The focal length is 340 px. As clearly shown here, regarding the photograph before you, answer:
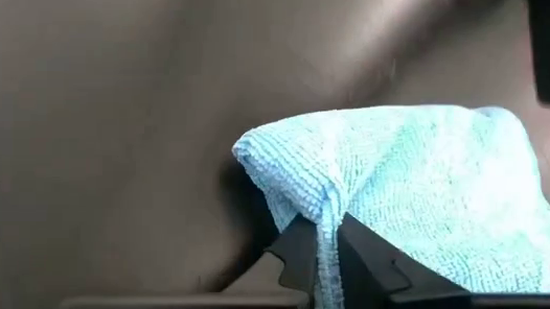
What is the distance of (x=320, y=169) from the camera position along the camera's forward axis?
4.01 inches

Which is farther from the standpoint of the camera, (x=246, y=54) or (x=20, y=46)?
(x=246, y=54)

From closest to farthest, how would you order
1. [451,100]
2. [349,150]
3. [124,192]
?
[124,192], [349,150], [451,100]

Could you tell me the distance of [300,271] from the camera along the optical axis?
6.4 centimetres

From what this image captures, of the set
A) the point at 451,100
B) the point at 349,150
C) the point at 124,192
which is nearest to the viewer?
the point at 124,192

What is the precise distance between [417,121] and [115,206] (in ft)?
0.38

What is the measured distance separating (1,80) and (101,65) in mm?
25

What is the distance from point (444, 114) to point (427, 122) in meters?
0.01

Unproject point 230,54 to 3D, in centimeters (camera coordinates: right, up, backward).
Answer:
(-1.7, 3.8, -13.2)

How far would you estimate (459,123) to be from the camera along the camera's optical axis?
14.7 cm

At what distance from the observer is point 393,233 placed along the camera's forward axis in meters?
0.12

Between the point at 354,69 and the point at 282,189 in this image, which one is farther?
the point at 354,69

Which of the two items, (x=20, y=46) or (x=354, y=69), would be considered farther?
(x=354, y=69)

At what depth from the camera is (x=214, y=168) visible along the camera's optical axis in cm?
11.0

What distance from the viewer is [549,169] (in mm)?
216

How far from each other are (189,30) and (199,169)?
5.6 cm

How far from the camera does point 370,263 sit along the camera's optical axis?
0.222 ft

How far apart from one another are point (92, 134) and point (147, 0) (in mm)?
58

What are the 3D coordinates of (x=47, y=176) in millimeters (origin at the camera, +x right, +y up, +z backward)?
(-58, -6, -88)

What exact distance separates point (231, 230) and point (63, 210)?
45 millimetres

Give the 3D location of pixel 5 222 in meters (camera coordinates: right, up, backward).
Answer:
(-0.063, -0.016, -0.080)

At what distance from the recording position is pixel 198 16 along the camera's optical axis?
133mm

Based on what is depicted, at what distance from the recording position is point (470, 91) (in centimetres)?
21.0
